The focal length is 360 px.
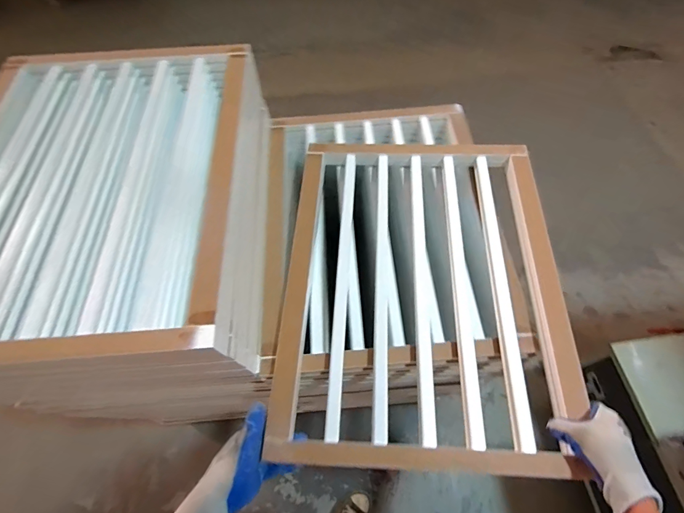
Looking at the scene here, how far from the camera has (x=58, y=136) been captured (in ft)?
2.243

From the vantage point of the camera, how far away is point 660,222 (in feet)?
6.134

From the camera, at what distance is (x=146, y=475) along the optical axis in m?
1.480

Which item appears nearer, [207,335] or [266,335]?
[207,335]

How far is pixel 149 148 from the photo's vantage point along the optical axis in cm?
64.8

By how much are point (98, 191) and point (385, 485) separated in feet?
4.191

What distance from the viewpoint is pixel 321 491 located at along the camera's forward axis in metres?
1.321

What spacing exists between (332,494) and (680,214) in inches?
84.66

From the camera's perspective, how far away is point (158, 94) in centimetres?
70.2

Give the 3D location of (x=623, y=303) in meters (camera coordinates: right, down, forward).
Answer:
(1.230, 0.208, 1.520)

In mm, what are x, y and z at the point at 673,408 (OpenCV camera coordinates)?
(792, 363, 823)

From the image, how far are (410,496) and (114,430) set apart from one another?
1.174 metres

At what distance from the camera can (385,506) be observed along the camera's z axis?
126.3cm

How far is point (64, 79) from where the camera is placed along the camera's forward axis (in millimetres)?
744

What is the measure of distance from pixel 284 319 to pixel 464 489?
1.103m

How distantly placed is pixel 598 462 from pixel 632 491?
0.135ft

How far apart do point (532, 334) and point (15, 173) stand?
0.905 m

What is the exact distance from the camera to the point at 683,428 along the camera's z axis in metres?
0.783

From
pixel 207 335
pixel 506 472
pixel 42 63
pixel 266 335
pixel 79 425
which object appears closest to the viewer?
pixel 207 335

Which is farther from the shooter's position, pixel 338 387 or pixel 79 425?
pixel 79 425

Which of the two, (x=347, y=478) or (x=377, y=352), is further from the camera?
(x=347, y=478)

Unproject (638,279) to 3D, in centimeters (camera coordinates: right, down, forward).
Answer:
(140.2, 11.2, 164.5)

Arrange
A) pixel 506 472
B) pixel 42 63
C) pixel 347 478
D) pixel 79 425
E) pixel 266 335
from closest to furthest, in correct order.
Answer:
1. pixel 506 472
2. pixel 266 335
3. pixel 42 63
4. pixel 347 478
5. pixel 79 425
